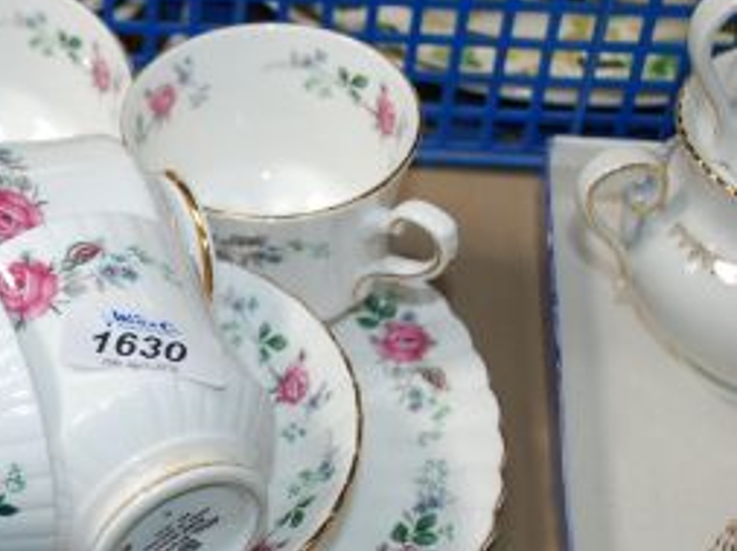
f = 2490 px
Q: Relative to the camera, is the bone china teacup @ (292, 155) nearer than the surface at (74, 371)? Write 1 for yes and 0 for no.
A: 0
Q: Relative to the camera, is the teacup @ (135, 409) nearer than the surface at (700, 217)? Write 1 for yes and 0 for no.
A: 1
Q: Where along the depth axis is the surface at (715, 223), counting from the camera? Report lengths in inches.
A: 26.5
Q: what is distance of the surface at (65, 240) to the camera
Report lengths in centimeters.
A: 59.5
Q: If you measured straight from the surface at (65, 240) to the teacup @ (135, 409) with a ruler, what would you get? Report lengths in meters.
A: 0.047
